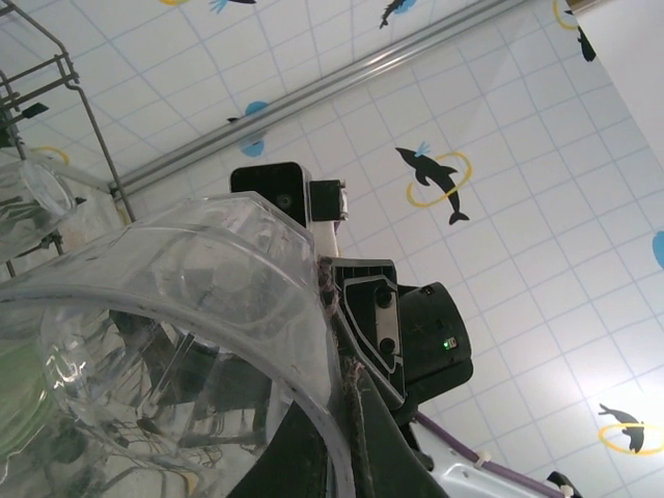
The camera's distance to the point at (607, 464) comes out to 0.689 metres.
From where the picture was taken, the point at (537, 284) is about 0.733 metres away.
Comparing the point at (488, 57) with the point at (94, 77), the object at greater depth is the point at (488, 57).
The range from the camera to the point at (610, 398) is 0.700 metres.
